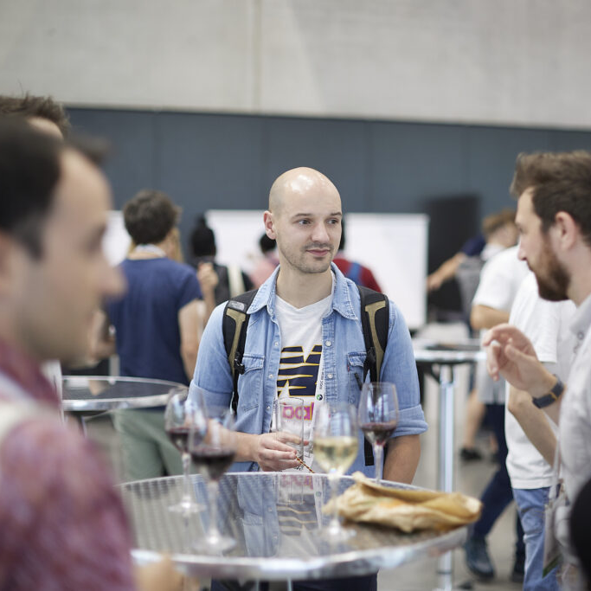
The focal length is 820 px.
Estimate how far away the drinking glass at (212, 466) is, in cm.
158.8
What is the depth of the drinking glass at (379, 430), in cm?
188.8
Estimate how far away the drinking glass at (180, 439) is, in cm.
179.1
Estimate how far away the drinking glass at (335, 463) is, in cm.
171.4
